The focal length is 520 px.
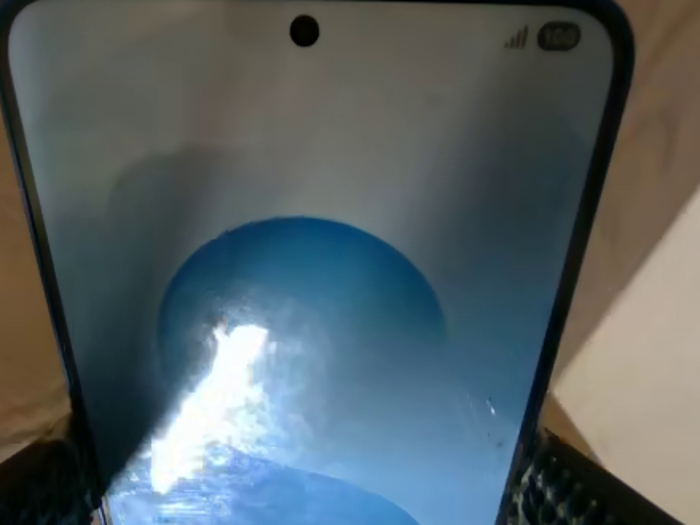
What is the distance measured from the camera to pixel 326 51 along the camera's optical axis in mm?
64

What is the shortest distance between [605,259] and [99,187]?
0.522 m

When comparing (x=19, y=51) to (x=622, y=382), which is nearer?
(x=19, y=51)

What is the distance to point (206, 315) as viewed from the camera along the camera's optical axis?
78 millimetres

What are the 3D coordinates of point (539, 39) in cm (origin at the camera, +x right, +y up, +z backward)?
(2.3, 2.7, -6.4)

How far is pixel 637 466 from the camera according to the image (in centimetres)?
82.8

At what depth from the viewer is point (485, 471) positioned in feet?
0.304

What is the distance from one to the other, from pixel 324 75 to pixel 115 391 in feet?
0.197

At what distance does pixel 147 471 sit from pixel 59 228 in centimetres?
4.7

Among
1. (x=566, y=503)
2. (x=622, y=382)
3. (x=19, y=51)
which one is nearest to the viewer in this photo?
(x=19, y=51)

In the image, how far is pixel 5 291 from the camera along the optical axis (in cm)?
21.0

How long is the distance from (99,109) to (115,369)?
1.61 inches

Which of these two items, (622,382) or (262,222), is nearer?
(262,222)

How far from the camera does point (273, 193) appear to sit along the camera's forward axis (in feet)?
0.232

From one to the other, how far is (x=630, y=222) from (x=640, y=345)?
28.0cm

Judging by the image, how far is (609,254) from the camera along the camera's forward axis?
0.506m

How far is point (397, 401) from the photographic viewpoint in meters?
0.086

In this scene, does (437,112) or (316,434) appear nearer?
(437,112)

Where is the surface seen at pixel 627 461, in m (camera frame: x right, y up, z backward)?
(0.439, -0.317, -0.849)

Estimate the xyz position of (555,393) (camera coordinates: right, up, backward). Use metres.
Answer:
(0.387, -0.248, -1.006)

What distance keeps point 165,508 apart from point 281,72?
0.080 metres

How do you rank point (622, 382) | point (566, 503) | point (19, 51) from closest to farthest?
point (19, 51), point (566, 503), point (622, 382)

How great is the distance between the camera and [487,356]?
83 mm
